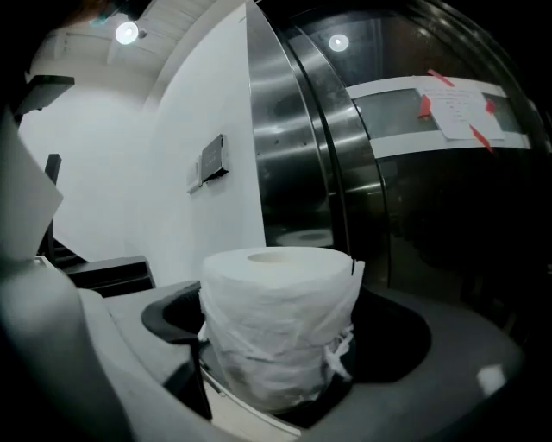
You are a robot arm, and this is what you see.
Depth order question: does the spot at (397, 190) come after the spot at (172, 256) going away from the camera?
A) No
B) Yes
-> A)
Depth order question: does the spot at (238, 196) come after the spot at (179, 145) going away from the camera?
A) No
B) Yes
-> A)
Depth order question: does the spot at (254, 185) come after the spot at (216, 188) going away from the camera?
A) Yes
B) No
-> B)
